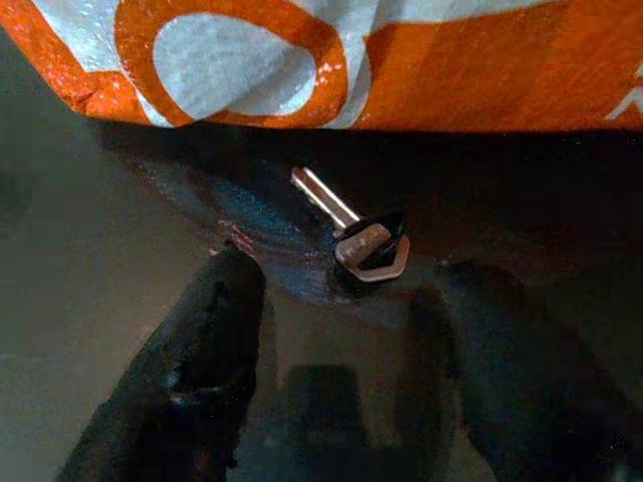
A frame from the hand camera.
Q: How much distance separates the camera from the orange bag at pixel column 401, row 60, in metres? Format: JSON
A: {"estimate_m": 0.095}
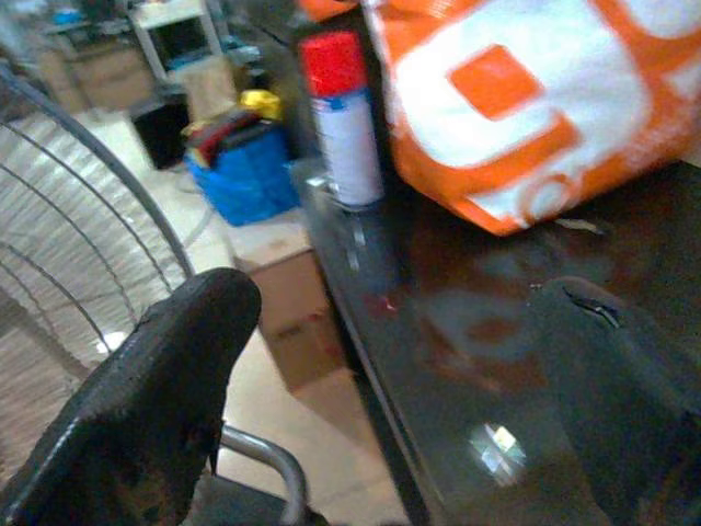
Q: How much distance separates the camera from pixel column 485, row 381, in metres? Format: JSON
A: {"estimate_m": 0.337}
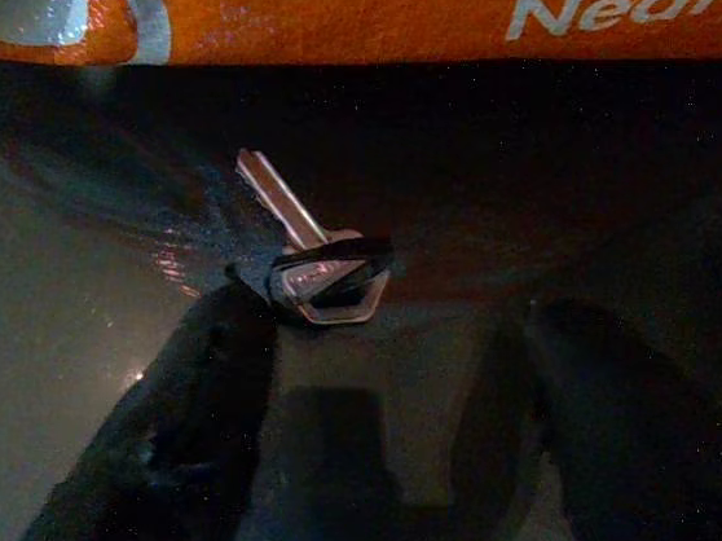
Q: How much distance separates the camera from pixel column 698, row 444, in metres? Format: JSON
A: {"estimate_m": 0.061}
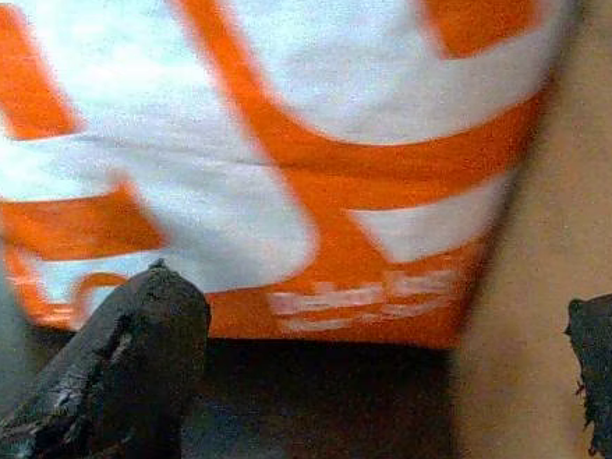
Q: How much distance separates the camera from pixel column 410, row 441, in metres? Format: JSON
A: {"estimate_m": 0.302}
